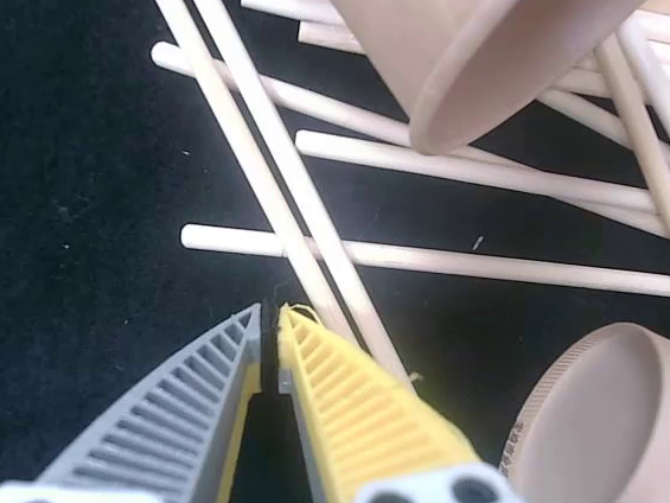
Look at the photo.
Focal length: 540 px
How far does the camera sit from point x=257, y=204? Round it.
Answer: roughly 5 inches
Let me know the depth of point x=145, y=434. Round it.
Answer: roughly 4 inches
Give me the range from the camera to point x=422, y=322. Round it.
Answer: roughly 6 inches
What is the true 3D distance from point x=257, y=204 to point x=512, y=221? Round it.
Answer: roughly 3 inches
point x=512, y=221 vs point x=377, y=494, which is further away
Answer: point x=512, y=221
